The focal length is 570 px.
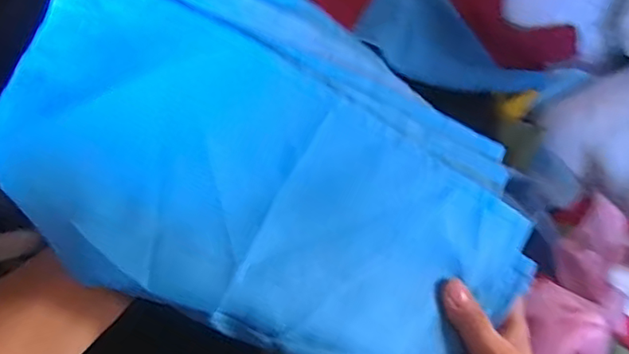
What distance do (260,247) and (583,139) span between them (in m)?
0.75

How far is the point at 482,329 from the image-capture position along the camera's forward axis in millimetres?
376

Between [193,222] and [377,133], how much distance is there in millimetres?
124

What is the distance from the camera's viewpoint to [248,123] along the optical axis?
0.33 meters

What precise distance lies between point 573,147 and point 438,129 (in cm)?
63.6

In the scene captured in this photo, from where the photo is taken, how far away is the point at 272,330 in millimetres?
344

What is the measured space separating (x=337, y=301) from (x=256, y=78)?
14.5 centimetres

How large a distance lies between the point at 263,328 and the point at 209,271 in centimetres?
4.9

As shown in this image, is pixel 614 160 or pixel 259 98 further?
pixel 614 160

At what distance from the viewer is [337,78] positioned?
0.34 metres

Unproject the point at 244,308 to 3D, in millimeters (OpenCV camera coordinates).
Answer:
(-42, 79, 336)

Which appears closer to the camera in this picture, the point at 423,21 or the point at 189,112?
the point at 189,112

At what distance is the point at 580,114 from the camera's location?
948mm

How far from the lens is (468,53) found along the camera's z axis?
964mm

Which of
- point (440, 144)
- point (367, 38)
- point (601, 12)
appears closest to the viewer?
point (440, 144)

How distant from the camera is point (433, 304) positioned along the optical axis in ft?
1.25

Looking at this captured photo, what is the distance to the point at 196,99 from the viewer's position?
325 mm

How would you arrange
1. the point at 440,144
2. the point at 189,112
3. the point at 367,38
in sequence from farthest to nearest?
the point at 367,38 > the point at 440,144 > the point at 189,112

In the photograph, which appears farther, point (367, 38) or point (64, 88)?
point (367, 38)

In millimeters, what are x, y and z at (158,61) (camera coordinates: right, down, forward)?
(-92, -67, 326)

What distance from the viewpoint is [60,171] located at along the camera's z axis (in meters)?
0.33

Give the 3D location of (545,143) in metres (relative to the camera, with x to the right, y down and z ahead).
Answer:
(0.374, -0.055, 0.951)

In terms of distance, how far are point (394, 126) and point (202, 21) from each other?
5.23 inches
